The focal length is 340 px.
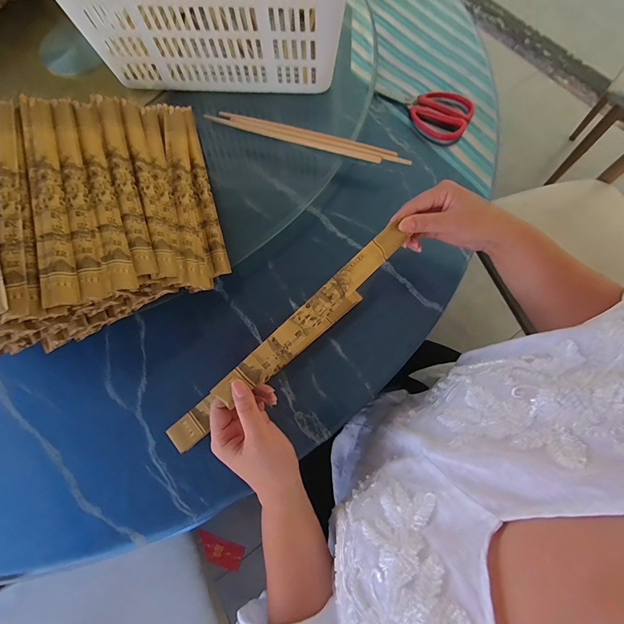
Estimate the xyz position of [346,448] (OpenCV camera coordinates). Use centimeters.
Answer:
(5.2, 20.8, 52.0)

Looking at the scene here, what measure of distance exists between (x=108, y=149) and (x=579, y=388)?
50.4 centimetres

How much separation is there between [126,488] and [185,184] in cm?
35.4

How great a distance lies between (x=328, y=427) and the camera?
1.266 ft

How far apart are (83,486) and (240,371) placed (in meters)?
0.232

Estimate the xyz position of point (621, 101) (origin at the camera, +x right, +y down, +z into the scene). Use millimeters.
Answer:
(879, -599, 967)

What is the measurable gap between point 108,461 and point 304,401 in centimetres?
23.4

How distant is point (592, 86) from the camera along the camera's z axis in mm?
1612

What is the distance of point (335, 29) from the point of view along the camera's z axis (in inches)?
17.17

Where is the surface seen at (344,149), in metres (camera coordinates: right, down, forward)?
(0.044, -0.218, 0.459)

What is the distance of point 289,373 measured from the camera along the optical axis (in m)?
0.405

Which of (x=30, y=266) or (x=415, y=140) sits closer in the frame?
(x=30, y=266)

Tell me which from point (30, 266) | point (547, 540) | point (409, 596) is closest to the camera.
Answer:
point (547, 540)

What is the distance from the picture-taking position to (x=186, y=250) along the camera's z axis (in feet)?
1.261

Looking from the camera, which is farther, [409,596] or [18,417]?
[18,417]

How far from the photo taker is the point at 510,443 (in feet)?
0.779

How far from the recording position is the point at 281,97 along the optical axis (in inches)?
20.58

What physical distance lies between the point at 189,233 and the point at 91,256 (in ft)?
0.346

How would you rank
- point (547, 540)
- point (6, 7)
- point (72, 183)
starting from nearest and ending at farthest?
point (547, 540)
point (72, 183)
point (6, 7)

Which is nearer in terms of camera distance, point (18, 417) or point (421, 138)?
point (18, 417)

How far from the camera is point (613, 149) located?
53.14 inches

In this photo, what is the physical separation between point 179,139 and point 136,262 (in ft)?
0.639

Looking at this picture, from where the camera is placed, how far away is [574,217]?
84.1 cm
